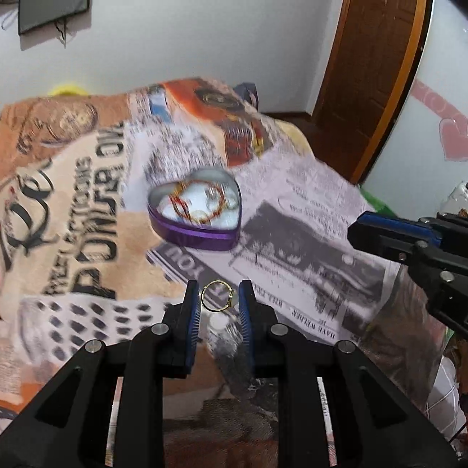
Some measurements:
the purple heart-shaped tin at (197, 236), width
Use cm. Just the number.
9.5
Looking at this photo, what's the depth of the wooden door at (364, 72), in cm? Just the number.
115.2
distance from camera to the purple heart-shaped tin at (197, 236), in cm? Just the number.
20.9
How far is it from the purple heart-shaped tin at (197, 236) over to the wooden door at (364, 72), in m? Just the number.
1.997
